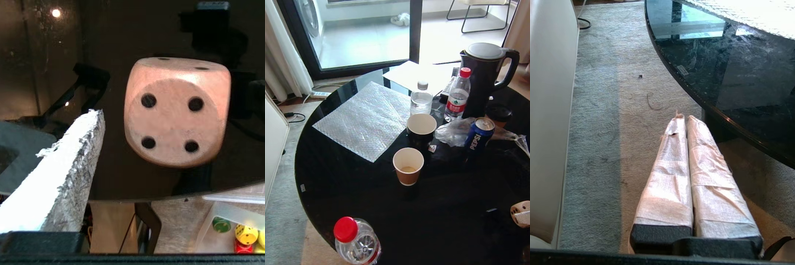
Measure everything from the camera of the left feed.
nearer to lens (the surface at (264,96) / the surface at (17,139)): surface at (264,96)
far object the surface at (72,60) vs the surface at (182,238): surface at (182,238)
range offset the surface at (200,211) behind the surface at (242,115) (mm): 540
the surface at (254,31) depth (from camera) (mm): 131
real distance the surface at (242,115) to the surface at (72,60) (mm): 122
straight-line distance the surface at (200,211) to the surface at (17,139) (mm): 613
